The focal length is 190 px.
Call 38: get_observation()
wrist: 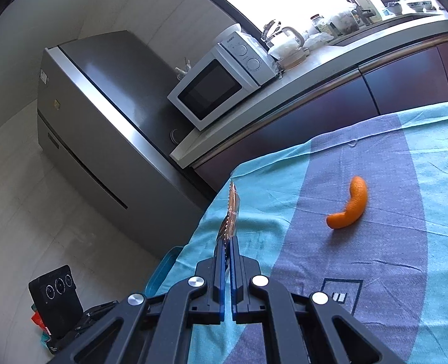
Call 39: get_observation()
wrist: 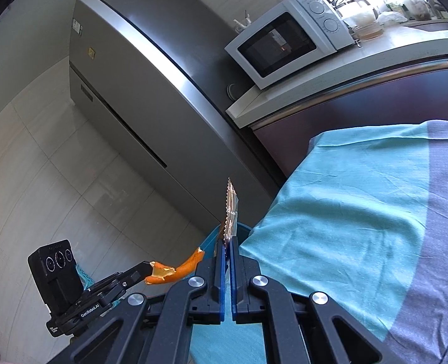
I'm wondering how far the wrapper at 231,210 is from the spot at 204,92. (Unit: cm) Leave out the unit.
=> 61.5
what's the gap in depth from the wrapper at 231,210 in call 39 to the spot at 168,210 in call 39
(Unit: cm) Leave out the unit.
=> 132.1
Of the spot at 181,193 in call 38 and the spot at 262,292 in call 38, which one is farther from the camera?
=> spot at 181,193 in call 38
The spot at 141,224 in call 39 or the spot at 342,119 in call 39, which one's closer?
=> spot at 342,119 in call 39
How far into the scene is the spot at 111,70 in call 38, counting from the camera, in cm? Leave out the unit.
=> 70.8
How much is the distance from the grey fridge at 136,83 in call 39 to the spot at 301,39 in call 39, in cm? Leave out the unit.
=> 62.3
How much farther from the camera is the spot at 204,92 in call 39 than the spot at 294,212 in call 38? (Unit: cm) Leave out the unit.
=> 39.2
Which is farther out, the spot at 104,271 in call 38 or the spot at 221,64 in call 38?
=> spot at 104,271 in call 38
